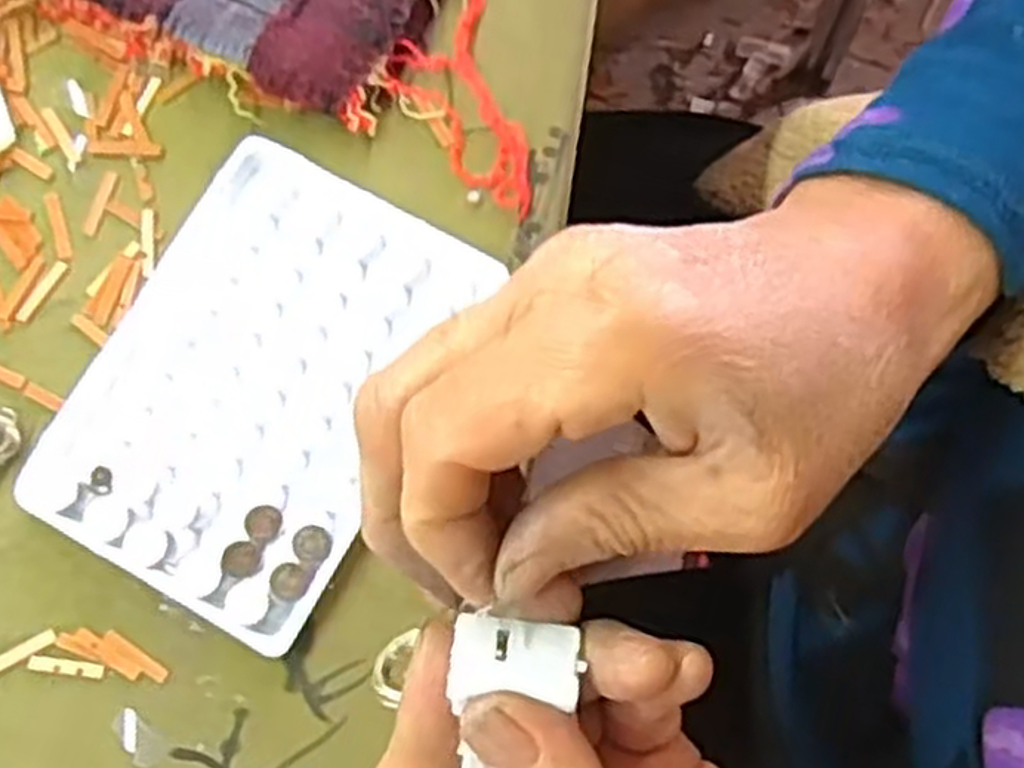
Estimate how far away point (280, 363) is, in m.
0.310
